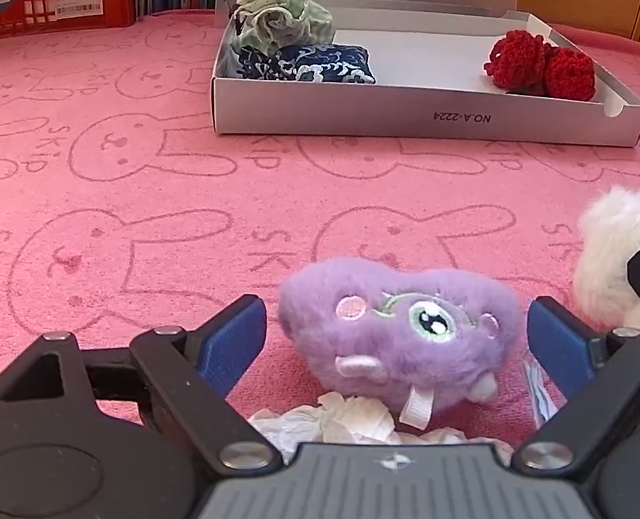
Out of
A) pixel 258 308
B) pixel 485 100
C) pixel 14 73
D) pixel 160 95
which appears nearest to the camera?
pixel 258 308

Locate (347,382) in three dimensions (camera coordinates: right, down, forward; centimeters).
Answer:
(0.7, 3.4, 13.9)

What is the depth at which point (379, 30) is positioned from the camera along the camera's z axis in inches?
17.92

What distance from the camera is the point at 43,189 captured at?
245 mm

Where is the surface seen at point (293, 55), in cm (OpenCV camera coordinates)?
(-2.0, -13.0, 31.0)

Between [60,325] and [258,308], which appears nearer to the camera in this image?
[258,308]

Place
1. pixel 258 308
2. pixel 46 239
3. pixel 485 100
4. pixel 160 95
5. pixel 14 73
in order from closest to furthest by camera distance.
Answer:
pixel 258 308 → pixel 46 239 → pixel 485 100 → pixel 160 95 → pixel 14 73

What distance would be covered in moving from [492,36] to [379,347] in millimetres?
443

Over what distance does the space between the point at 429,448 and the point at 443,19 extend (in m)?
0.479

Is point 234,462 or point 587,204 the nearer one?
point 234,462

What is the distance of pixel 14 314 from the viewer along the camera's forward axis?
183mm

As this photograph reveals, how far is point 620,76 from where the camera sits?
437 mm

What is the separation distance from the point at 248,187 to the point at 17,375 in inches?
7.20

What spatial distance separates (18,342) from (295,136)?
193mm

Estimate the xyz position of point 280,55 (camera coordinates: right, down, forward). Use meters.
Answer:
(-0.028, -0.130, 0.309)

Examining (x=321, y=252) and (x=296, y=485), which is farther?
(x=321, y=252)

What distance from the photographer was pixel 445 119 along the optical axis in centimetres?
28.8

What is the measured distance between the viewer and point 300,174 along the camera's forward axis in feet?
0.869

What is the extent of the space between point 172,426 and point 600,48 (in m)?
0.617

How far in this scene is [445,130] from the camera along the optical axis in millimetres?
293

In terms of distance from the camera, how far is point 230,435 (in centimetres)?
7.1

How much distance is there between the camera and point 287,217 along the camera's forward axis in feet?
0.781

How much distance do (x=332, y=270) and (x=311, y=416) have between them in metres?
0.045
